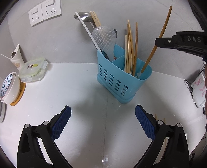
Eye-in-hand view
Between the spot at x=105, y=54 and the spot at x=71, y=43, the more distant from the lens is the spot at x=71, y=43.
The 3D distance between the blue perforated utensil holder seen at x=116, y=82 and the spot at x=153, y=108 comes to 0.19 m.
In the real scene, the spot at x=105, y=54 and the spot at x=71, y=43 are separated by 0.17 m, point to point.
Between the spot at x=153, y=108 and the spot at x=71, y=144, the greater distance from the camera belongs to the spot at x=153, y=108.
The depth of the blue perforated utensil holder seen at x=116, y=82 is 0.22 m.
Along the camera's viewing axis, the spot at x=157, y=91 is 0.30 m out.
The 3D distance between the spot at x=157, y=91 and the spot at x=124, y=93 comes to 0.20 m.
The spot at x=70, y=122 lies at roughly 0.22 m from the camera.
